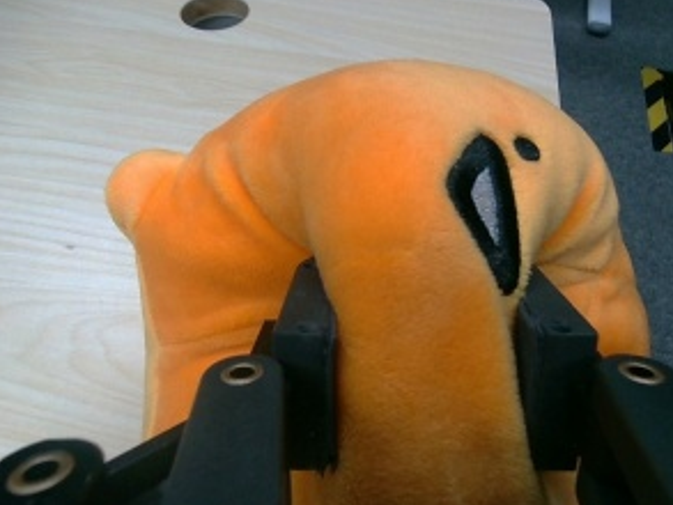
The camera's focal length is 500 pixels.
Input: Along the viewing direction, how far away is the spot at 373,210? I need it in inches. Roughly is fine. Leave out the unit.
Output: 3
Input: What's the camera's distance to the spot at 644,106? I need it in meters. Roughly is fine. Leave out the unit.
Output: 1.26
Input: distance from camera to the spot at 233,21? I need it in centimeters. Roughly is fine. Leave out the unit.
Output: 38
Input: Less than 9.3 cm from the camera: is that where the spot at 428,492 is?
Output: Yes.
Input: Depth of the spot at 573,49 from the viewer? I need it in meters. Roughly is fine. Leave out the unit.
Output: 1.41
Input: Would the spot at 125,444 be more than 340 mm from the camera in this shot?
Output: No.
